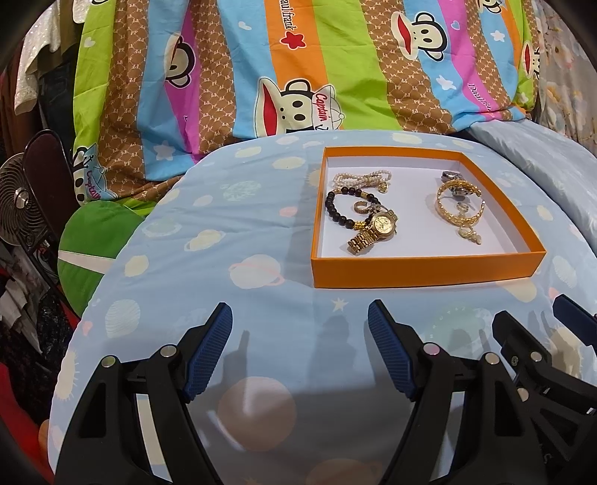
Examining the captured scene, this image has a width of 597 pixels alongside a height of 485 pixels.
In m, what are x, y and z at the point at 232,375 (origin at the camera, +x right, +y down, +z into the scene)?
(-0.041, 0.084, 0.123)

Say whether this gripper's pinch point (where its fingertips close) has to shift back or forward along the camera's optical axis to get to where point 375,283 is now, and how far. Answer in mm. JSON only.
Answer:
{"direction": "forward", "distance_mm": 23}

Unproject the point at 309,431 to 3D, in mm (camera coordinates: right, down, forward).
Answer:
(6, 102, 94)

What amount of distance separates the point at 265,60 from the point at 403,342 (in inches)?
24.30

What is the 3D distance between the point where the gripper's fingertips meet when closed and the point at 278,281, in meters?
0.05

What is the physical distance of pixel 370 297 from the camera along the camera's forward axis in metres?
0.15

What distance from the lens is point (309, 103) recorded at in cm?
48.1

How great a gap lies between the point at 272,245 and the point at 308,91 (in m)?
0.47

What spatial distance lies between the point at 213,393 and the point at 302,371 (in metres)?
0.06

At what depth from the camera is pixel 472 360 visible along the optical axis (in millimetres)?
63

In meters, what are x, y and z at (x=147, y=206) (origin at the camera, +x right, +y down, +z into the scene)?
(-0.385, -0.092, 0.491)

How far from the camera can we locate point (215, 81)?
0.50 m

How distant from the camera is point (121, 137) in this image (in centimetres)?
41.3

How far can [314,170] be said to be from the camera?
30.9 centimetres

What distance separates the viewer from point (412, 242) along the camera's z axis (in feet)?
0.61

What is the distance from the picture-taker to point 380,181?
25.3 cm

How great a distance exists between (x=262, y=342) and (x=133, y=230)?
0.44 metres

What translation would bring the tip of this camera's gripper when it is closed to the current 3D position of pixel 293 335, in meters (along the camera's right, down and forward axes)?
(-0.003, 0.026, 0.010)

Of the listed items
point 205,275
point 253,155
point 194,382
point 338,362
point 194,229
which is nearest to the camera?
point 194,382

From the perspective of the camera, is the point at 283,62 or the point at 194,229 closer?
the point at 194,229

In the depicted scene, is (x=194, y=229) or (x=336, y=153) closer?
(x=194, y=229)

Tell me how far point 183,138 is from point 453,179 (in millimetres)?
633

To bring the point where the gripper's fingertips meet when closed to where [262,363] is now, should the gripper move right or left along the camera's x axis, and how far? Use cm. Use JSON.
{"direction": "left", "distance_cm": 2.2}

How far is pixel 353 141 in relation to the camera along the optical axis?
39.0 centimetres

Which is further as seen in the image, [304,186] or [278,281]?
[304,186]

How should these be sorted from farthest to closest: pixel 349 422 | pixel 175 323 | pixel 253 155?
pixel 253 155 > pixel 175 323 > pixel 349 422

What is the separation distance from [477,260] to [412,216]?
0.311ft
